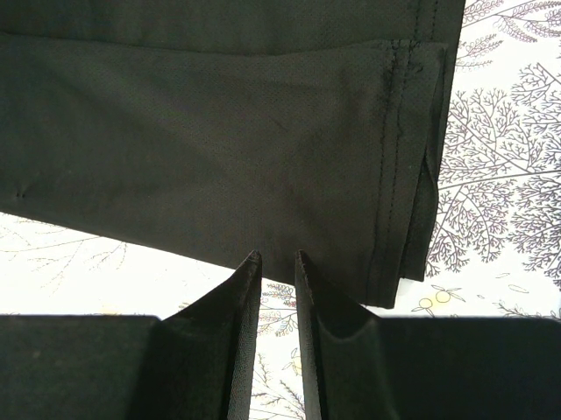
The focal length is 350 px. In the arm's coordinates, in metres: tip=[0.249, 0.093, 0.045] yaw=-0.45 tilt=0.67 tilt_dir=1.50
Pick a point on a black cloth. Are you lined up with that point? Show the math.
Black cloth: pixel (215, 130)
Spot straight below the gripper: (297, 234)
Gap right in the image ≈ -0.044 m
Gap up in the image ≈ 0.053 m
Image right, in the arm's axes = (cos(yaw), sin(yaw)) = (cos(-0.45), sin(-0.45)) = (0.900, -0.435)
Image up, in the arm's axes = (-sin(yaw), cos(yaw)) = (0.435, 0.900)
Move = gap right · image right + gap up · image up = -0.044 · (0.900, -0.435) + 0.053 · (0.435, 0.900) = (-0.017, 0.067) m
New position = tip + move = (0.249, 0.093) + (-0.017, 0.067) = (0.232, 0.160) m
Length of the move = √((-0.017)² + 0.067²) = 0.069 m
Lined up (within 0.02 m)? 0.069 ≥ 0.02, so no
